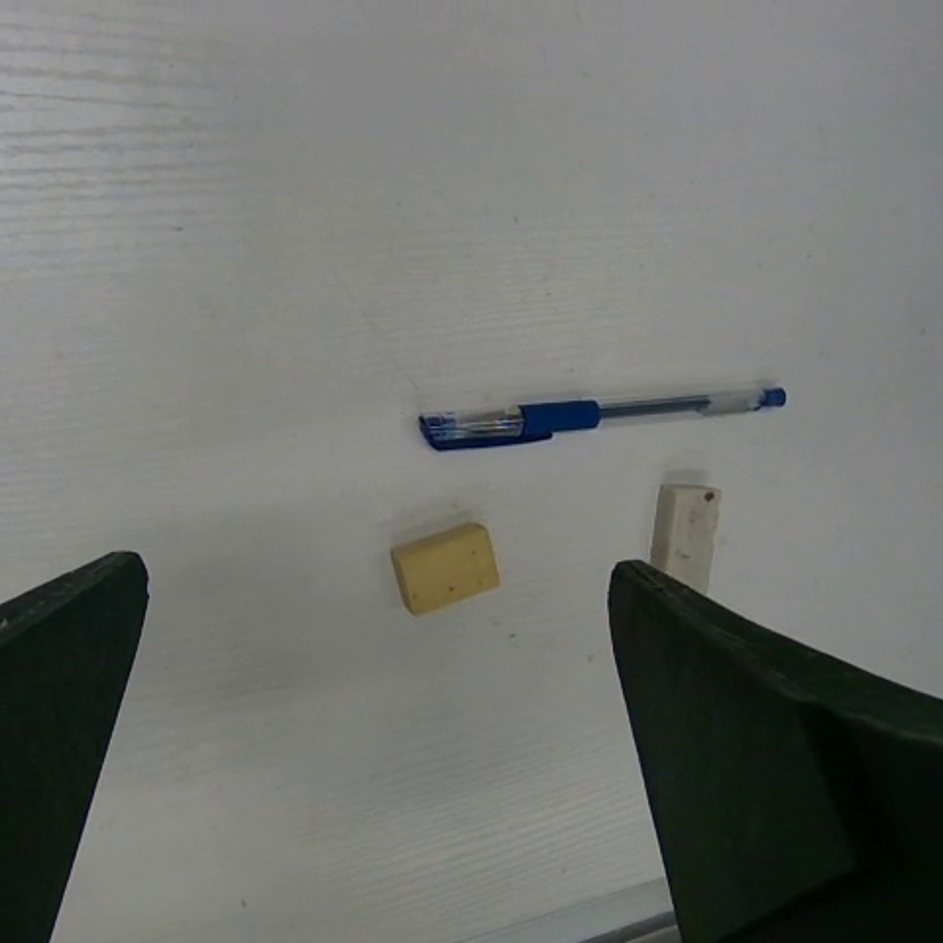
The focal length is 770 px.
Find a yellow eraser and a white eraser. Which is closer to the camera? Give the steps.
Yellow eraser: pixel (444, 568), depth ≈ 25.4 cm
White eraser: pixel (682, 529), depth ≈ 28.2 cm
Comparison: 25.4 < 28.2
Closer to the camera: yellow eraser
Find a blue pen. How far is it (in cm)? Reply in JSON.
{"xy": [566, 417], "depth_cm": 26.3}
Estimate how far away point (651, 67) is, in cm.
26.1
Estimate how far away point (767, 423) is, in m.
0.299
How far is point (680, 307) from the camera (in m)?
0.279
